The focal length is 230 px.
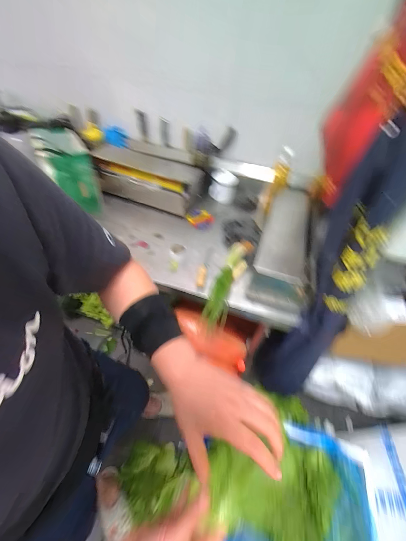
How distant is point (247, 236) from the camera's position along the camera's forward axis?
0.86m

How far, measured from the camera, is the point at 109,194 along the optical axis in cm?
103.7

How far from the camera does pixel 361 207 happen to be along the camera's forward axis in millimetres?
472

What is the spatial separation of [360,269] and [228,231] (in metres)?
0.51

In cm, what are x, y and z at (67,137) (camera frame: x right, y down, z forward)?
(-49.2, -48.8, 86.3)

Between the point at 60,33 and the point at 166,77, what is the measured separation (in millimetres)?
565

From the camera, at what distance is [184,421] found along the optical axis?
291 millimetres

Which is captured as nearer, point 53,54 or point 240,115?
point 240,115

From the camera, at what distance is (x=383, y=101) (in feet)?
1.37

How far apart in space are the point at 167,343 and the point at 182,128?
1.00m

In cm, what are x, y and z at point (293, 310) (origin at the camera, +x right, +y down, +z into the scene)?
(28.9, 12.5, 69.6)

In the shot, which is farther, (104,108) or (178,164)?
(104,108)

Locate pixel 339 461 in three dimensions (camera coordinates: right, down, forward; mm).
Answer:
(507, 705, 797)

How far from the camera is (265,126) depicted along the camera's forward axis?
941mm

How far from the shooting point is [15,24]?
1065mm

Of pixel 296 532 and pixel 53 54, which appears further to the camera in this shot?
pixel 53 54

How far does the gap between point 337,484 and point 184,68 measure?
158.0 centimetres

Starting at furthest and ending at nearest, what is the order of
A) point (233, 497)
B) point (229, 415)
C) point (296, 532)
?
1. point (296, 532)
2. point (233, 497)
3. point (229, 415)

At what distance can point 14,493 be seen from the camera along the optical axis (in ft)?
0.76

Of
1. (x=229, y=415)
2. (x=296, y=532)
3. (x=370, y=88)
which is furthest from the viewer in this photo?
(x=296, y=532)

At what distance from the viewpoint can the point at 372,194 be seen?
1.466 ft

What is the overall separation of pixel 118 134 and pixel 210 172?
513 mm

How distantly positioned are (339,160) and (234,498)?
2.336 feet
